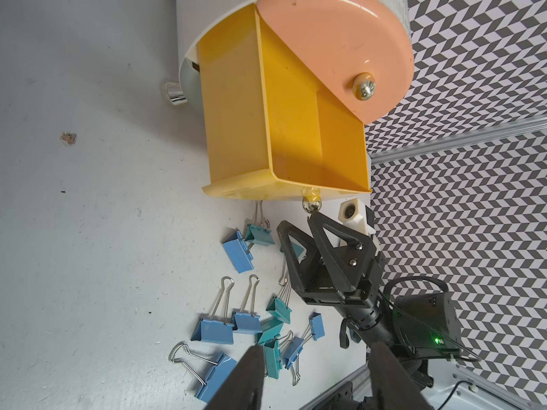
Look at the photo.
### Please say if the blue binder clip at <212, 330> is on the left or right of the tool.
left

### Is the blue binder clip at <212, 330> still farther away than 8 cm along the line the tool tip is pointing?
yes

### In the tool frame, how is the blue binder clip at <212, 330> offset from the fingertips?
11.9 cm left; 16.4 cm down; 13.9 cm forward

